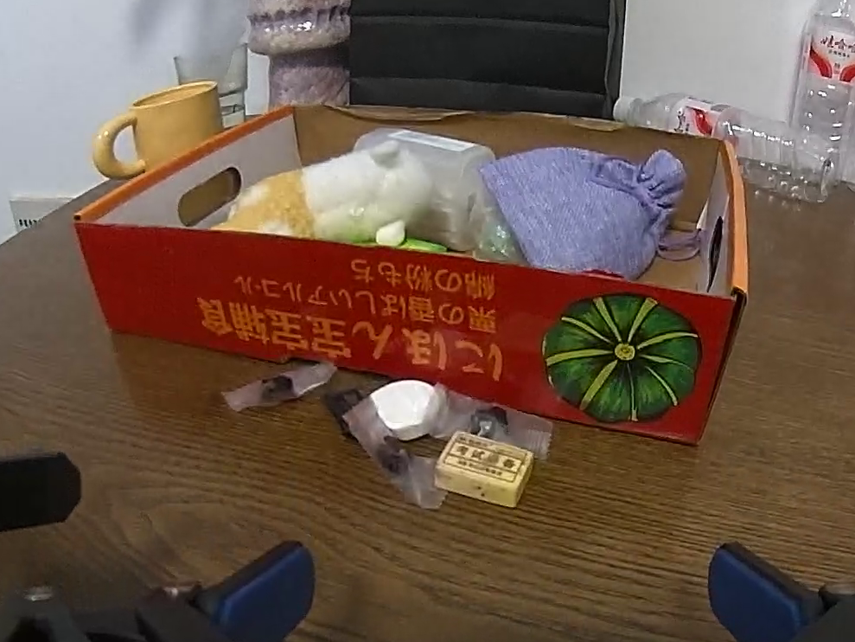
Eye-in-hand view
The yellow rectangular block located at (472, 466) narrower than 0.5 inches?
No
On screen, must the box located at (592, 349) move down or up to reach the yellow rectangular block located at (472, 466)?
Down
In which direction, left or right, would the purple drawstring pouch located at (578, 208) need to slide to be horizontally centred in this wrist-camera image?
Left
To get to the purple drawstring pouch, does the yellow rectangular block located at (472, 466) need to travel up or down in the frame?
Up
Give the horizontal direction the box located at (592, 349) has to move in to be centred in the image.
Left
